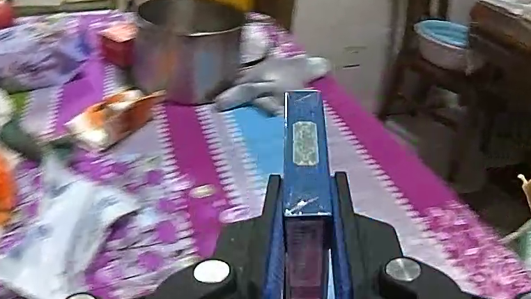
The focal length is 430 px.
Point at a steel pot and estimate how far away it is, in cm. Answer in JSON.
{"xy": [187, 43], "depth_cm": 43.5}
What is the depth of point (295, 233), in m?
0.104
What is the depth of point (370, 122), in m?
0.503
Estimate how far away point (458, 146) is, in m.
1.605
